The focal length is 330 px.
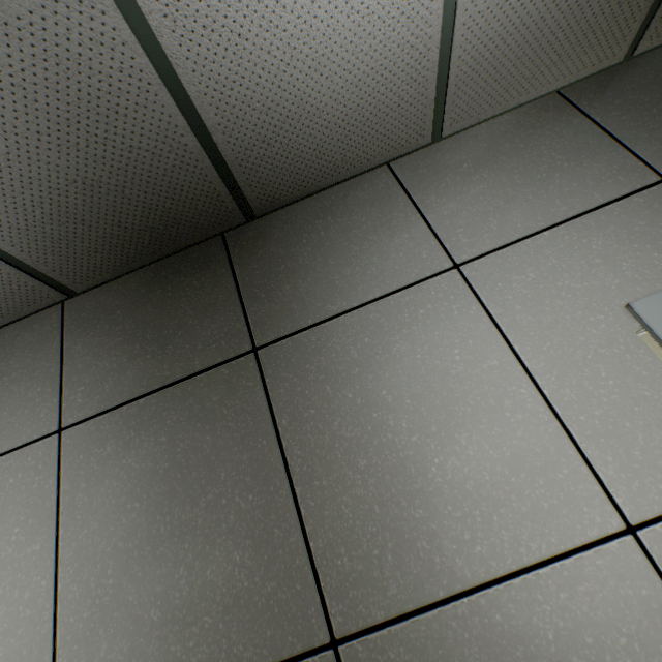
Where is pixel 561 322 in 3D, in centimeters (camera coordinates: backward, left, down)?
(-121, -84, -3)

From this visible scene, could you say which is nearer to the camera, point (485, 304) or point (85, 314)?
point (485, 304)

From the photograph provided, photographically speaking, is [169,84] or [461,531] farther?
[169,84]

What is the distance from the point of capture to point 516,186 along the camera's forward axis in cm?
148

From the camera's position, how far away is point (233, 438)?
127 cm

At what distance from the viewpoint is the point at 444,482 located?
1.08 m

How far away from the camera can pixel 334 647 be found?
0.97m

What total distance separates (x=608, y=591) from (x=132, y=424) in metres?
1.68

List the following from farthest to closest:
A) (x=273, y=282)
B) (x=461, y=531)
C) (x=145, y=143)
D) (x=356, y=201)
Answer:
(x=356, y=201) > (x=273, y=282) > (x=145, y=143) > (x=461, y=531)

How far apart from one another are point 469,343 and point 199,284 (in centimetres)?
125

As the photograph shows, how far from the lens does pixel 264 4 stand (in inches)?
39.8

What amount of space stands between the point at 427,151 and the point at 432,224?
47cm

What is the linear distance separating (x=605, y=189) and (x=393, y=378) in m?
1.21

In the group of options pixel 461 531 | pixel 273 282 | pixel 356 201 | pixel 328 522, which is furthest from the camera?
pixel 356 201

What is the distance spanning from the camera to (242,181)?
1.49 metres

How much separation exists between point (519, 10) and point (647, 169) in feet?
2.71

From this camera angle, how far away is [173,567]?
1135 millimetres

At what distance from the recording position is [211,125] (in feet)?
4.09

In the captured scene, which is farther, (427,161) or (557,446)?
(427,161)

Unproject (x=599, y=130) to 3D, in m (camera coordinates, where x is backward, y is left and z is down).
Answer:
(-1.52, -1.23, -0.92)

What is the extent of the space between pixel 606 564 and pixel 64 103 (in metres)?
2.12

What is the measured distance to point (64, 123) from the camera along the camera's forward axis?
3.59 ft

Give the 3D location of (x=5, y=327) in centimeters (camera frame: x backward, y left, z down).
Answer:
(-175, 172, -2)
